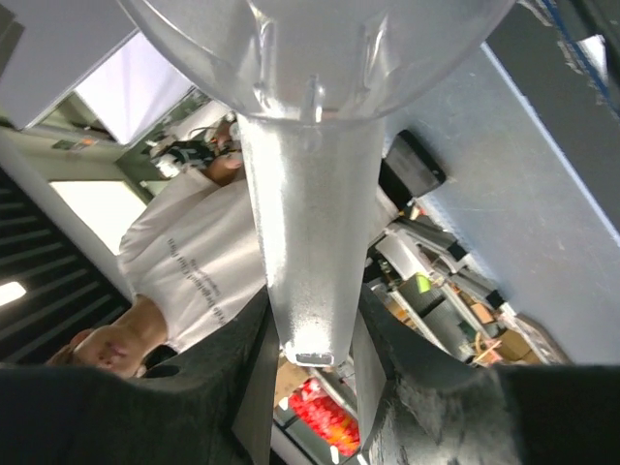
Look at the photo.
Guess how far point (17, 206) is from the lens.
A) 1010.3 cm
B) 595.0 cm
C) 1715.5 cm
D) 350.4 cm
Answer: D) 350.4 cm
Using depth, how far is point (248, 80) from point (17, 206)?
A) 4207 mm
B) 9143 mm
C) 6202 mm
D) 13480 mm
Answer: A) 4207 mm
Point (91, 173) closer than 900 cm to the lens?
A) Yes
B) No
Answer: A) Yes
